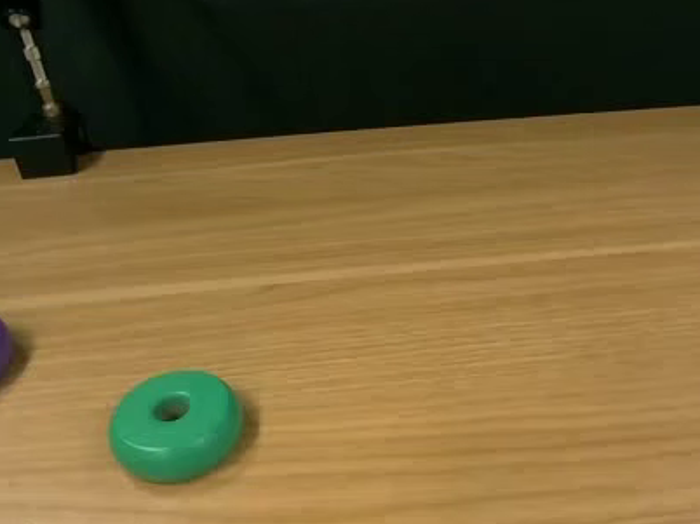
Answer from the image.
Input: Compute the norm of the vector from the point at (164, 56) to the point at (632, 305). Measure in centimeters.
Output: 52.7 cm
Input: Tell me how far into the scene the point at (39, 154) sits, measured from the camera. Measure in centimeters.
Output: 56.8 cm
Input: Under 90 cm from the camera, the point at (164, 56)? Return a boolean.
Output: True
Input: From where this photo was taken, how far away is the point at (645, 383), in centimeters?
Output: 31.6 cm
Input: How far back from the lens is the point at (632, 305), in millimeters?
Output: 369 mm
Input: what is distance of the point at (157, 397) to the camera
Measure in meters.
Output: 0.305 m
